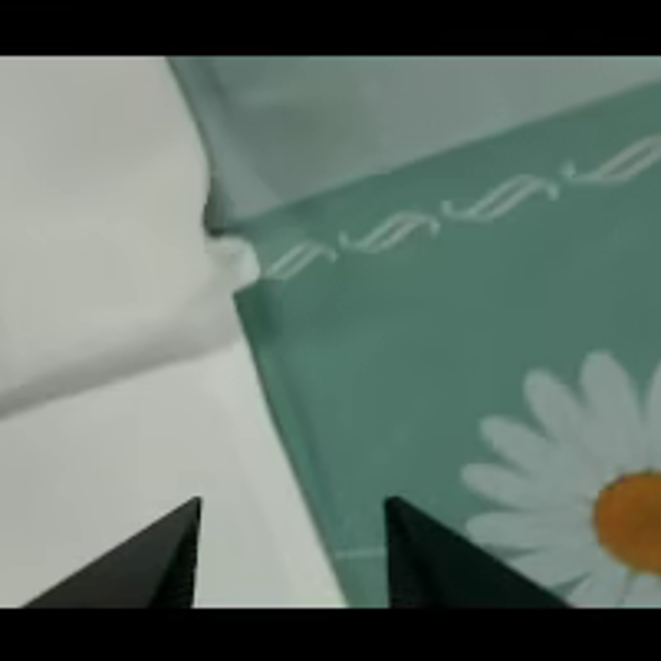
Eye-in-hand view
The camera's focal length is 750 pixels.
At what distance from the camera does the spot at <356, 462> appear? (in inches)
11.2 inches
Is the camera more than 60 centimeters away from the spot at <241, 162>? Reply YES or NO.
NO
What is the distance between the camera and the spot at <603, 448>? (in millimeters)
248 millimeters
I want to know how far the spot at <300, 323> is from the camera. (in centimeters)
27.6 centimeters
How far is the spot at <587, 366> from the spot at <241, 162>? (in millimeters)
134 millimeters
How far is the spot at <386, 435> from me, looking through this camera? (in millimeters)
277 millimeters
